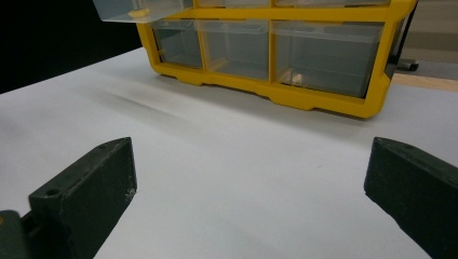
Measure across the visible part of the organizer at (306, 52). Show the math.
Actual span ≈ 39.2 cm
Edge pixels: (149, 58), (398, 58)
Span in pixels = 398 - 149 = 249 px
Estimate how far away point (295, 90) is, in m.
0.302
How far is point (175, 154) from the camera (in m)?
0.257
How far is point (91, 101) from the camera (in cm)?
40.0
